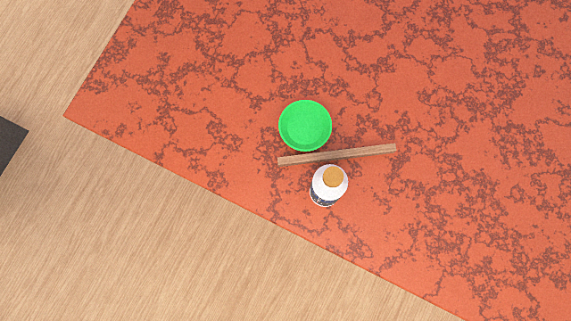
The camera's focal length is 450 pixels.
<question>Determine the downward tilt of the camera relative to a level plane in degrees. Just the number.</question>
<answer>78</answer>
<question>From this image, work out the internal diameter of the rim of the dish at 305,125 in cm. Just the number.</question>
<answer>9.0</answer>
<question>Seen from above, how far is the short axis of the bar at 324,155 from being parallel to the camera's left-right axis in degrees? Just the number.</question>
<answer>86</answer>
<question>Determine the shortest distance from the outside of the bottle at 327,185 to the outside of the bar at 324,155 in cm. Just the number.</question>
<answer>2.7</answer>
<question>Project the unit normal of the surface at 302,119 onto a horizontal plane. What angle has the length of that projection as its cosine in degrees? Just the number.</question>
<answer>90</answer>
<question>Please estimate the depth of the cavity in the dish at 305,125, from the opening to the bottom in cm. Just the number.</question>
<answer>1.5</answer>
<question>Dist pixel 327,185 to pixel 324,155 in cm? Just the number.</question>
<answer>15.3</answer>
